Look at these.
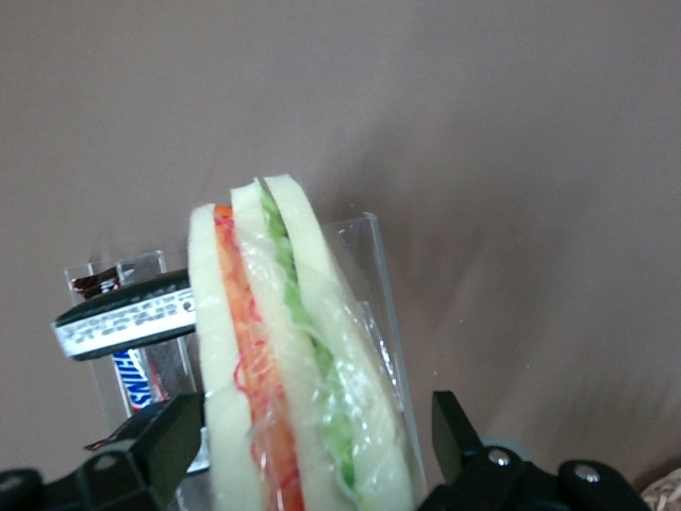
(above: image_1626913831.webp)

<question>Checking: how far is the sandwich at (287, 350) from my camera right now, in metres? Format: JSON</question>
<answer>{"answer_m": 0.122}</answer>
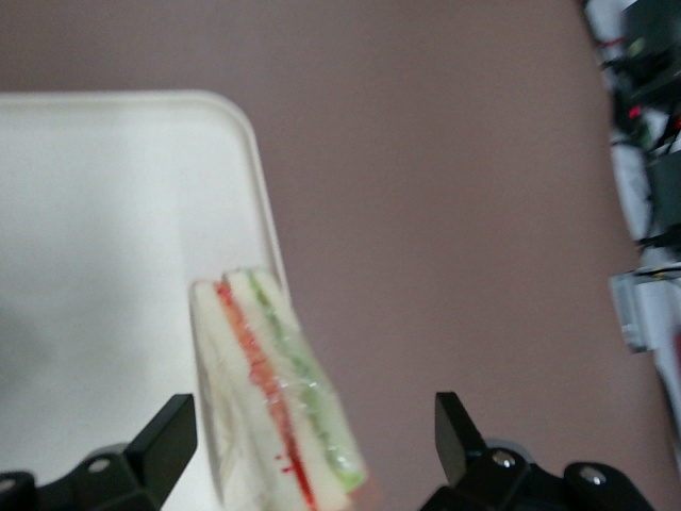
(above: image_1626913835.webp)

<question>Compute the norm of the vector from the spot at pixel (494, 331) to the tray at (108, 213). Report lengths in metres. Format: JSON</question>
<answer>{"answer_m": 0.290}</answer>
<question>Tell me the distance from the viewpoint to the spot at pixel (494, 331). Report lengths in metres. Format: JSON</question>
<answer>{"answer_m": 0.334}</answer>
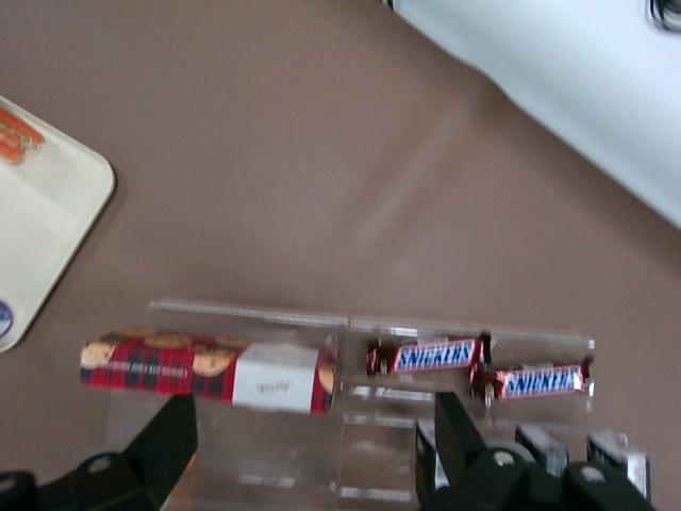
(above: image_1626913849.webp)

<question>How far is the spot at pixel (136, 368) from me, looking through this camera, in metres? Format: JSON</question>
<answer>{"answer_m": 0.378}</answer>
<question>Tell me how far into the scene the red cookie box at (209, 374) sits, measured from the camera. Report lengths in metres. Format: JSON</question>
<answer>{"answer_m": 0.379}</answer>
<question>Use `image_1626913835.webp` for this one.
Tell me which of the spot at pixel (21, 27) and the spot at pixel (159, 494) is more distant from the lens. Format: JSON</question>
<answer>{"answer": "spot at pixel (21, 27)"}</answer>
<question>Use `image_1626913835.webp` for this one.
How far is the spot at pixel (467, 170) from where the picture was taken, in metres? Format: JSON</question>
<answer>{"answer_m": 0.348}</answer>
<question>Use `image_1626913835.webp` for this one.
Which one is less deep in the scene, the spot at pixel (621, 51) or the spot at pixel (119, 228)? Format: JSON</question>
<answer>{"answer": "spot at pixel (119, 228)"}</answer>
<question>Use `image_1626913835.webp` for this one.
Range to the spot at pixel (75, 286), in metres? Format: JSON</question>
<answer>{"answer_m": 0.226}</answer>
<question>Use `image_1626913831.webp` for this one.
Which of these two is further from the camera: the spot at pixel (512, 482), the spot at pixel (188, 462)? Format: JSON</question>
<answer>{"answer": "spot at pixel (188, 462)"}</answer>
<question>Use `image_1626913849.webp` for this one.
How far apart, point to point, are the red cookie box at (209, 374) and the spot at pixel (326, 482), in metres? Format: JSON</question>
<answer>{"answer_m": 0.213}</answer>
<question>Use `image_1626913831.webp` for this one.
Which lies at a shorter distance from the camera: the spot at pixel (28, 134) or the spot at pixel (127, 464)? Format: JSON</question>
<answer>{"answer": "spot at pixel (127, 464)"}</answer>
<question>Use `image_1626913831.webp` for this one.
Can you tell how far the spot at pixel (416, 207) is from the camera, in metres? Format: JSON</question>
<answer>{"answer_m": 0.320}</answer>
